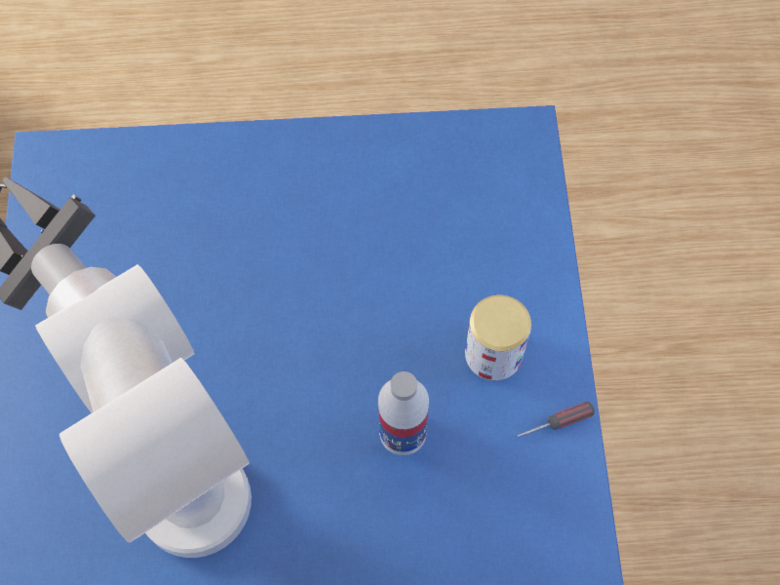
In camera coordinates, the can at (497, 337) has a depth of 4.3 ft.
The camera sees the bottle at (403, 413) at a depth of 4.0 ft.
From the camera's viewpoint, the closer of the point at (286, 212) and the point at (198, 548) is the point at (198, 548).
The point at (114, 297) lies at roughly 3.4 ft from the camera.
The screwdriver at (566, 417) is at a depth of 4.4 ft.
